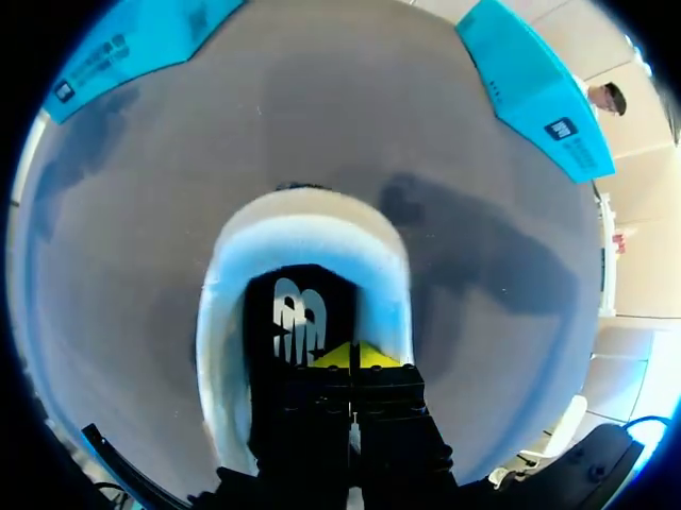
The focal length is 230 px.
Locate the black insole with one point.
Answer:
(285, 313)

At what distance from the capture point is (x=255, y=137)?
144 millimetres

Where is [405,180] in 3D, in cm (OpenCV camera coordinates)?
(4.2, -6.9, 17.8)

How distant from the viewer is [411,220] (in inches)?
7.01

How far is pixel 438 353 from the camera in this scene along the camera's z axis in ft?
0.60

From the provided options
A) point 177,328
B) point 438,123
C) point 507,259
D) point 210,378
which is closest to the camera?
point 210,378

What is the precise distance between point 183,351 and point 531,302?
384mm

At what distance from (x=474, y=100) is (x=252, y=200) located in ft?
1.00

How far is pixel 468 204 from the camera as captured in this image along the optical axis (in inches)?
7.78

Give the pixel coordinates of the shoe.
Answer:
(308, 228)

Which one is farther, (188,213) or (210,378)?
(188,213)

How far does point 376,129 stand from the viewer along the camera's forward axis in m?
0.17

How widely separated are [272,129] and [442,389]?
281 millimetres

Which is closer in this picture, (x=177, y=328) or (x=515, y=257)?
(x=177, y=328)

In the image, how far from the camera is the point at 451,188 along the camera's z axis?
0.19m

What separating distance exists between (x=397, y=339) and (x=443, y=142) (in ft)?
0.64

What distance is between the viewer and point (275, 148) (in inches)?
5.84

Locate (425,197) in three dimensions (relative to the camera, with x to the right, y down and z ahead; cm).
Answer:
(6.0, -5.6, 18.3)

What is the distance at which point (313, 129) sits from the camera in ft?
0.51
